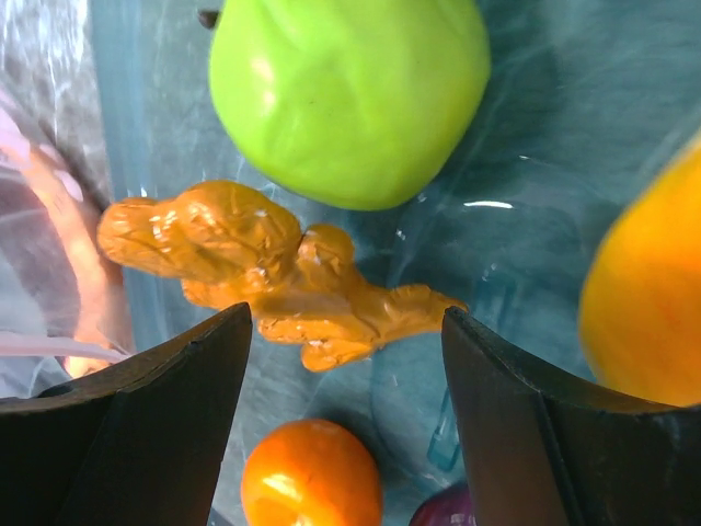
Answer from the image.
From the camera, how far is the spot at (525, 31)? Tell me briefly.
It's about 136 millimetres away.
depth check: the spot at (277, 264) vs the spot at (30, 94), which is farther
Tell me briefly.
The spot at (30, 94) sits farther back.
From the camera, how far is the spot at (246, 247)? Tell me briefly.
About 137 millimetres from the camera.
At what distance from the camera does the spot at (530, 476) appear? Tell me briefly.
I'd say 70 millimetres.
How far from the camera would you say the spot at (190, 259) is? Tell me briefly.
140 millimetres or so.
